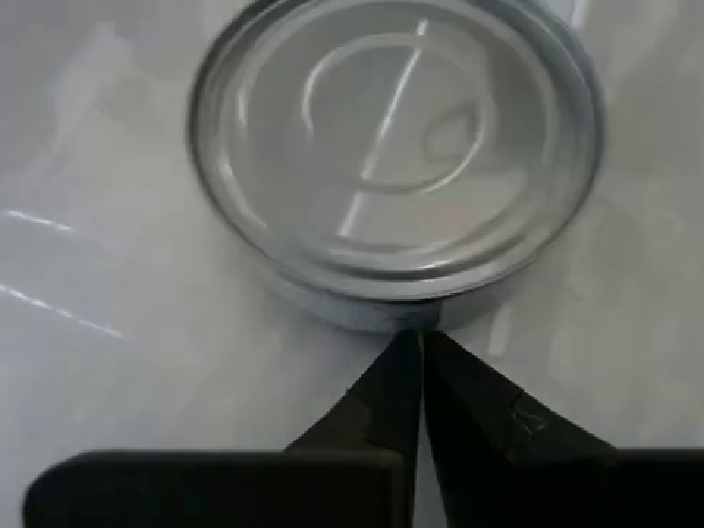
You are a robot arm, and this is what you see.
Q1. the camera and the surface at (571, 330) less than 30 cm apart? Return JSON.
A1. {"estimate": true}

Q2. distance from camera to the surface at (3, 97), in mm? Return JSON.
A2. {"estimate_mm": 144}

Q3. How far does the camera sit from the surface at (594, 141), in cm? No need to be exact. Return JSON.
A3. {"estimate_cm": 12}

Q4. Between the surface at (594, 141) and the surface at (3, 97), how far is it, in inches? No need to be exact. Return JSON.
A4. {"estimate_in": 7}

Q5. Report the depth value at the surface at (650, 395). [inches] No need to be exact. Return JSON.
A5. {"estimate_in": 4}

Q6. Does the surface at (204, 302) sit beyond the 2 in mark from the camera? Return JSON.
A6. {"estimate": true}

